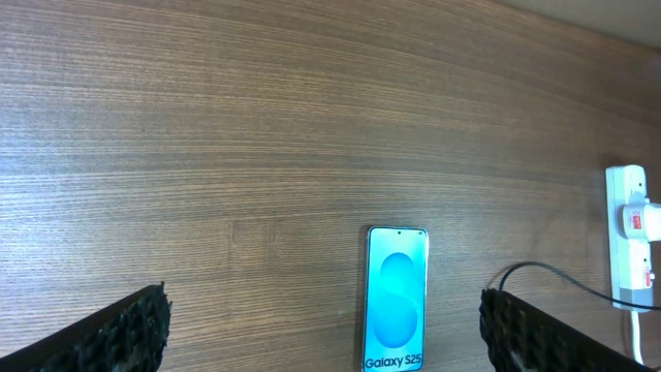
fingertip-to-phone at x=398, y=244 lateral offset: Right 6.9 centimetres.
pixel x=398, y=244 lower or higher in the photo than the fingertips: Higher.
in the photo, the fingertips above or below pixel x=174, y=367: Above.
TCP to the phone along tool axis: 21.3 centimetres.
